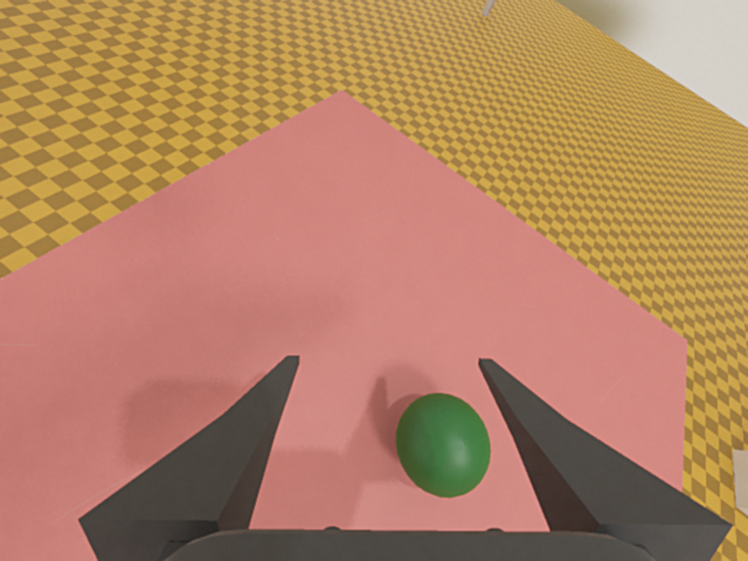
### From the jaws, how far left or right is the ball? Answer in a sentence.
Compared with the fingertips, the ball sits off to the side by 3.6 cm to the right.

### The surface at (476,330) sits on which side of the fingers, left or right? Answer in a sentence.
Aligning the TCP with the surface at (476,330) requires a shift to the right.

### Let me know the depth of the ball. Answer in a sentence.
From the viewpoint of this photo, the ball is 19.0 cm away.

### Horizontally speaking, is the surface at (260,375) right of the tool tip?
no

### How much approach distance remains between the fingertips and the surface at (332,485)? Answer in a sentence.
The remaining forward travel before the fingers are even with the surface at (332,485) is 2.7 cm.

### How far must the jaws travel forward to reach the level of the surface at (260,375)? Answer in a sentence.
Counting only the direction the gripper points, the surface at (260,375) is ahead of the jaw tips by 7.0 cm.

### how far till the fingertips are even with the surface at (476,330)
Answer in a sentence.
The axial distance from the jaws to the surface at (476,330) is 14.6 cm.

